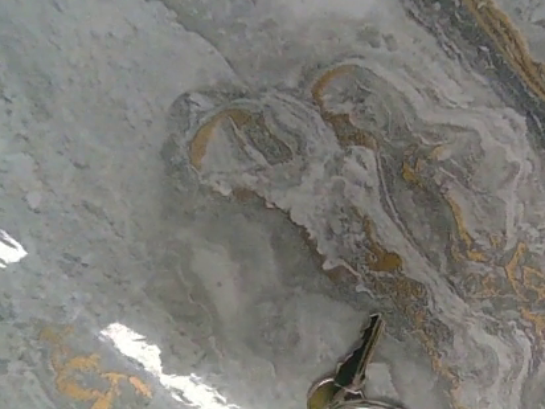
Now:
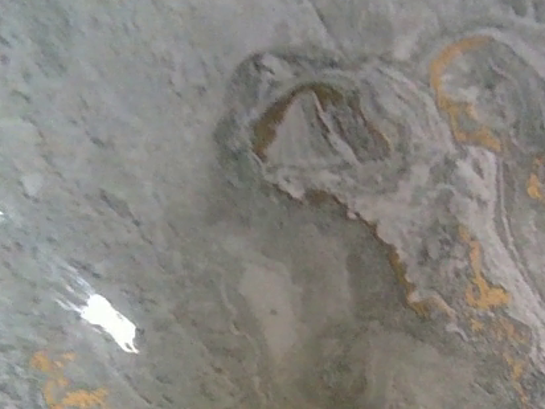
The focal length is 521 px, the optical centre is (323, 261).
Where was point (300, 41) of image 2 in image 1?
[216, 81]
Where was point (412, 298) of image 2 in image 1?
[325, 266]
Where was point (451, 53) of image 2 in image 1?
[328, 79]
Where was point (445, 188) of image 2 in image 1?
[338, 179]
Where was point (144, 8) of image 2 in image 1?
[103, 68]
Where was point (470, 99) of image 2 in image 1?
[347, 111]
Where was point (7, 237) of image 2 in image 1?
[18, 240]
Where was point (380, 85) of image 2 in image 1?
[278, 107]
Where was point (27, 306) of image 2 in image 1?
[35, 292]
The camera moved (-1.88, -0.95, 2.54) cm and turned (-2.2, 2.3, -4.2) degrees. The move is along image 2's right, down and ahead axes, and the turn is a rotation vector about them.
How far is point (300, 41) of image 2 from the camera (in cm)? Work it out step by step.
Same point in image 1: (216, 81)
Lens distortion: small
Corrected for the turn = (216, 81) rotated by (2.2, -2.3, 4.2) degrees = (207, 48)
Shift in x = 207 − 300 = -93 px
Pixels from centre = 207 − 323 = -116 px
Depth = (focal length × move right − pixels from centre × move ahead) ÷ shift = (521 × (-1.88) − (-116) × 2.54) ÷ (-93) = (-979.48 − (-294.64)) ÷ (-93) = -684.84 ÷ (-93) = 7.4 cm
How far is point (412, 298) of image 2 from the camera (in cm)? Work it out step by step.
Same point in image 1: (325, 266)
Lens distortion: small
Corrected for the turn = (325, 266) rotated by (2.2, -2.3, 4.2) degrees = (304, 245)
Shift in x = 304 − 412 = -108 px
Pixels from centre = 304 − 323 = -19 px
Depth = (focal length × move right − pixels from centre × move ahead) ÷ shift = (521 × (-1.88) − (-19) × 2.54) ÷ (-108) = (-979.48 − (-48.26)) ÷ (-108) = -931.22 ÷ (-108) = 8.6 cm
